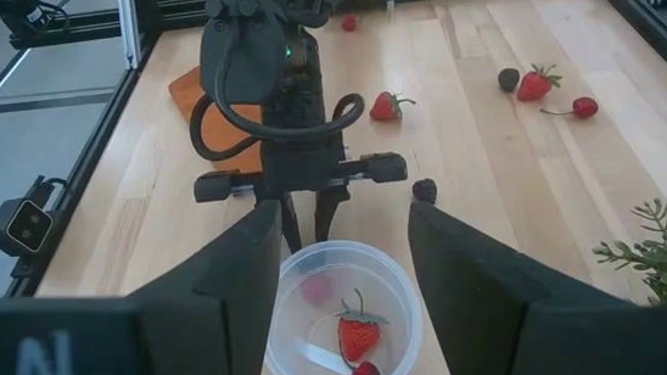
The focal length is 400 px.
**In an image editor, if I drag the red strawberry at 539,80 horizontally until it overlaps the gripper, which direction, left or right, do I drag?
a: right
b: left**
b

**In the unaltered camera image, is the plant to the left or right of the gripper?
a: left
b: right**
b

